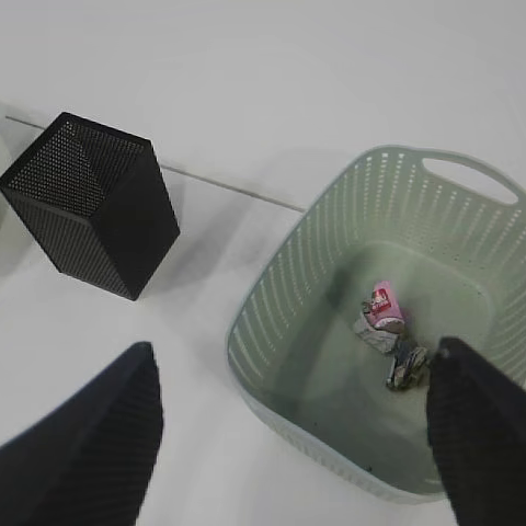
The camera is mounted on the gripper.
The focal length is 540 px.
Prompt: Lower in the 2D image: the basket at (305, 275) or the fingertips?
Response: The fingertips are lower in the 2D image.

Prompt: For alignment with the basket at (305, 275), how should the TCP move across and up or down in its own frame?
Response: To center the basket at (305, 275) on the tool axis, the gripper moves 15 millimeters to the right and 108 millimeters down.

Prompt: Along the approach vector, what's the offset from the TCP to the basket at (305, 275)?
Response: Still 241 millimeters.

